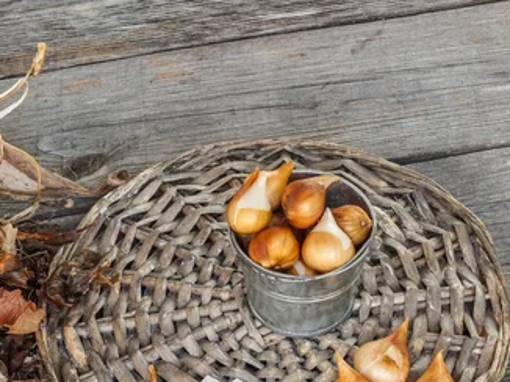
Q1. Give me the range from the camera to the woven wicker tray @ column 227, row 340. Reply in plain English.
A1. 115.8cm or so.

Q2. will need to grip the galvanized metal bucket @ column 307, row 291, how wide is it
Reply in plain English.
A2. Looks like 9.7cm.

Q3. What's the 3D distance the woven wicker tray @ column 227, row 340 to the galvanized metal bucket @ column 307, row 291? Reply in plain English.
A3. Looks like 9.4cm.

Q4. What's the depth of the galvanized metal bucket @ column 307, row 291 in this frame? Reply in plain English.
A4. About 108.5cm.

